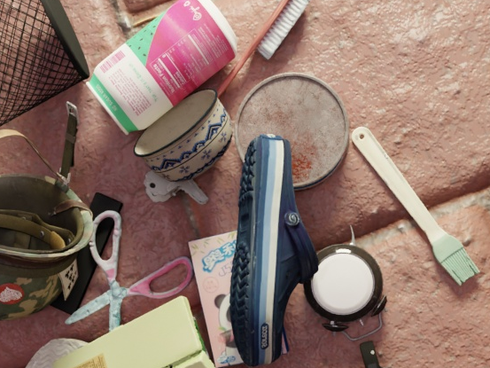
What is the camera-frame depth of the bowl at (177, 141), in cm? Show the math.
Opposite edges: (150, 169), (225, 109)
Physical size across the view: about 11.0 cm
Size in pixels = sqrt((225 - 150)^2 + (169 - 109)^2) = 96 px
Focal length: about 810 px
Depth = focal length * physical size / size in pixels = 810 * 11.0 / 96 = 92.8 cm
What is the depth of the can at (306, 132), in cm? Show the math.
Opposite edges: (294, 72), (295, 189)
Physical size across the view: about 13.5 cm
Size in pixels = sqrt((295 - 294)^2 + (189 - 72)^2) = 117 px
Depth = focal length * physical size / size in pixels = 810 * 13.5 / 117 = 93.5 cm
